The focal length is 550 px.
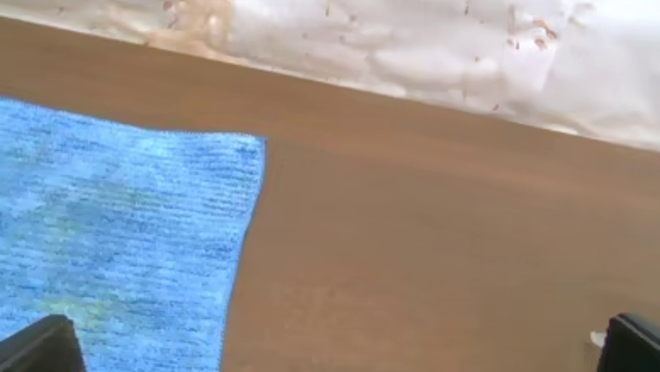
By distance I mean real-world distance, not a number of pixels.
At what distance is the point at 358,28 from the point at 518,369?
38.4 centimetres

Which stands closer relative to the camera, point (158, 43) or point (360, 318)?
point (360, 318)

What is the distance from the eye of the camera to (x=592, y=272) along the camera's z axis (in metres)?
0.427

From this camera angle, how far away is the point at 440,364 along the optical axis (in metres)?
0.322

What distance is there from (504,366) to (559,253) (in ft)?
0.468

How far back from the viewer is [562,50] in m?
0.599

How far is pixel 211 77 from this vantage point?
559 mm

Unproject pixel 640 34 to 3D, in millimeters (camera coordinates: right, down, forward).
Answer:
(341, -166, 591)

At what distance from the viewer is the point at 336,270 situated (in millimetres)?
366

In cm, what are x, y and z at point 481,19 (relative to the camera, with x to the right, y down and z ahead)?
(16.3, -17.9, 58.1)

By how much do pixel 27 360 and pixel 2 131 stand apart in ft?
1.238

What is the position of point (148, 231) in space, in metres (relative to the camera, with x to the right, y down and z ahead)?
(-0.116, 0.029, 0.353)

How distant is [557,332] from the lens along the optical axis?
0.365m

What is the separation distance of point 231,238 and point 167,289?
0.190 feet

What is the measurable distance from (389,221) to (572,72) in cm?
33.5

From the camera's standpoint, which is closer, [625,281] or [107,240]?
[107,240]

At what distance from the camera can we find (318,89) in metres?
0.591

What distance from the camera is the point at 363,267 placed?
14.77 inches

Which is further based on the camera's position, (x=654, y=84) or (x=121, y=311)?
(x=654, y=84)

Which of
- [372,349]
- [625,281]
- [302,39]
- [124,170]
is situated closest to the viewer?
[372,349]

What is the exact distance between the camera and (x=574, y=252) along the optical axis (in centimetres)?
44.4

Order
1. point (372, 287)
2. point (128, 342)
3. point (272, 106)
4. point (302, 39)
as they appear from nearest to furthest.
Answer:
point (128, 342) < point (372, 287) < point (272, 106) < point (302, 39)

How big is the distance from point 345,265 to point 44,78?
1.068ft
